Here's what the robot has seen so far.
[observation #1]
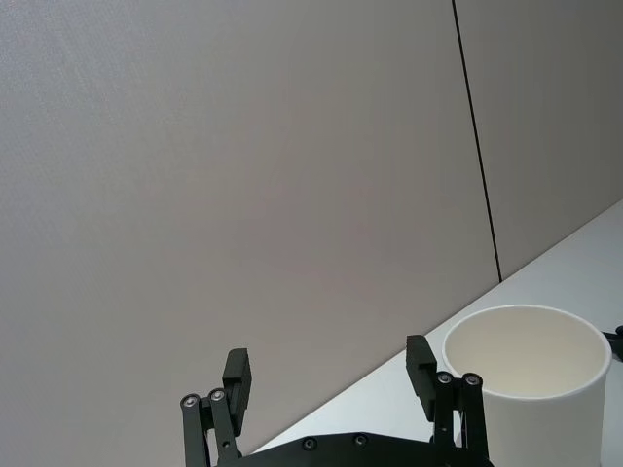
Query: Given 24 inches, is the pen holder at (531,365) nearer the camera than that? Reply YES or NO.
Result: YES
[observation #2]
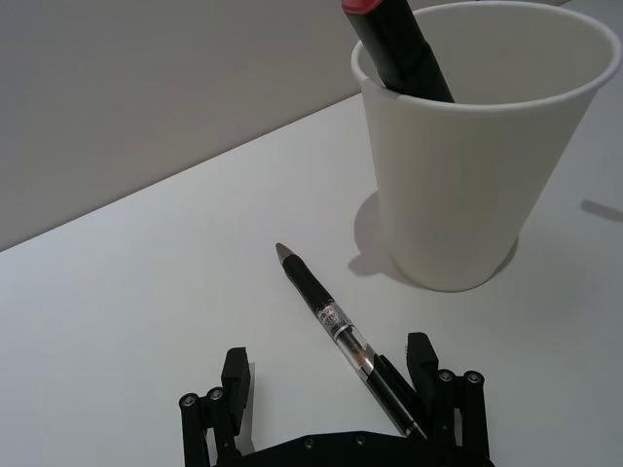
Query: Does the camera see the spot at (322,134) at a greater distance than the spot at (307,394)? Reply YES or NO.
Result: YES
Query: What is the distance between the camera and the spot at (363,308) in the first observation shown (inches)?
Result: From the lens, the spot at (363,308) in the first observation shown is about 15.5 inches away.
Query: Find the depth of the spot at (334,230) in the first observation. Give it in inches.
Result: Measured from the camera, the spot at (334,230) in the first observation is 14.4 inches away.
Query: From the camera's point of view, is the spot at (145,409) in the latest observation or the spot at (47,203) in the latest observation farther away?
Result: When the spot at (47,203) in the latest observation and the spot at (145,409) in the latest observation are compared by camera distance, the farther is the spot at (47,203) in the latest observation.
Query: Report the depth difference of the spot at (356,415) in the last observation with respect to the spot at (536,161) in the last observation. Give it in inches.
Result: The camera's distance to the spot at (356,415) in the last observation is greater than its distance to the spot at (536,161) in the last observation by 1.8 inches.
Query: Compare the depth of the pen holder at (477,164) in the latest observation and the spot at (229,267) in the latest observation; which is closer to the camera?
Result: Weighing the pen holder at (477,164) in the latest observation against the spot at (229,267) in the latest observation for camera distance, the nearer is the pen holder at (477,164) in the latest observation.
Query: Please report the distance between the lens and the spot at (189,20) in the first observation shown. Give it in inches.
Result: The scene depth at the spot at (189,20) in the first observation shown is 11.2 inches.
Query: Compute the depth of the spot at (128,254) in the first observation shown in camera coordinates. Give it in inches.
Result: The z-distance from the camera to the spot at (128,254) in the first observation shown is 11.1 inches.
